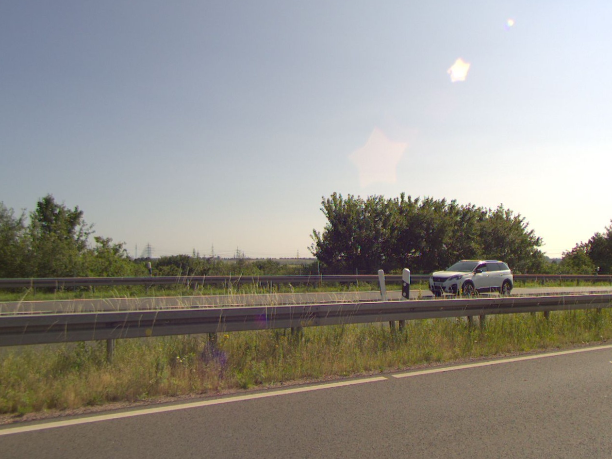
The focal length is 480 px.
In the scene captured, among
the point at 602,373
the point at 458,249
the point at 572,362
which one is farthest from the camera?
the point at 458,249

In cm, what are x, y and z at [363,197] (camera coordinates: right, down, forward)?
(380, -198, 3128)

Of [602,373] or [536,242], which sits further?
[536,242]

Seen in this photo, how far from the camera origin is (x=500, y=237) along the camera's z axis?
35.4 m

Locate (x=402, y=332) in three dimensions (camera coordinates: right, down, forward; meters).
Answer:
(1.59, 1.63, 7.73)

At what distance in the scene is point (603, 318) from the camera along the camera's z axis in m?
10.2

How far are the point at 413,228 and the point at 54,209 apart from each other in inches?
798

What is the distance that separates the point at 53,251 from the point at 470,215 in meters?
26.6

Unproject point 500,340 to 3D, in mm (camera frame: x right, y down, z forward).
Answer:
(3385, 1852, 8197)

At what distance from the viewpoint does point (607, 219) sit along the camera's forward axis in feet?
148

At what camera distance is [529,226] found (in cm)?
4027

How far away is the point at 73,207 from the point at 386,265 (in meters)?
18.2

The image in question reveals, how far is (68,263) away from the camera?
2057 centimetres

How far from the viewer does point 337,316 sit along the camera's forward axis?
7.01 m

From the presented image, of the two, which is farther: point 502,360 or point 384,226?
point 384,226

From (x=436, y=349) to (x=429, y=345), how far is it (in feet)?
0.47

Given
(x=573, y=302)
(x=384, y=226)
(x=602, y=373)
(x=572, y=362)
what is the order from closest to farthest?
(x=602, y=373)
(x=572, y=362)
(x=573, y=302)
(x=384, y=226)

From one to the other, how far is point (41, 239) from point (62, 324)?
16.7 meters

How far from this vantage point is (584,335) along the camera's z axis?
30.2 ft

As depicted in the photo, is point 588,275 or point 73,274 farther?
point 588,275

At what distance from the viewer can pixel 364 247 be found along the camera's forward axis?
28.6m

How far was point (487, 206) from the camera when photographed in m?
37.1

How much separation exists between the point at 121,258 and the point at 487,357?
62.9 feet
